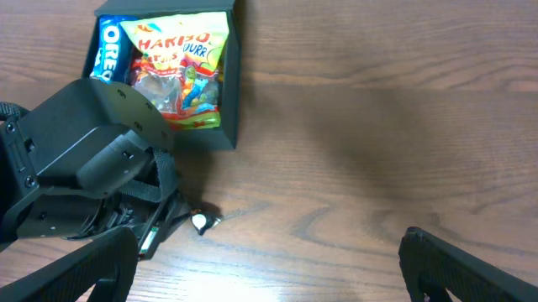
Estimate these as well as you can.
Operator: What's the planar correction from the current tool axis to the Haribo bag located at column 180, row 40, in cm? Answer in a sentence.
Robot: To center the Haribo bag located at column 180, row 40 on the tool axis, the gripper moves 11.4 centimetres left and 5.4 centimetres up.
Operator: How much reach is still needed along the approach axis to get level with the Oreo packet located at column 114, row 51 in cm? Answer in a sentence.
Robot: Along the gripper's pointing direction, the Oreo packet located at column 114, row 51 lies ahead of the fingertips by 30.4 centimetres.
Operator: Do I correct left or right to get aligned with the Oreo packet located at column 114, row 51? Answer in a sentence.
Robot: With respect to the fingers, the Oreo packet located at column 114, row 51 is located on the left.
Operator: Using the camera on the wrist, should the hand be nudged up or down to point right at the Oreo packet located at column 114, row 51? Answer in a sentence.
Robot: To aim directly at the Oreo packet located at column 114, row 51, the end effector must shift, in its own camera frame, up.
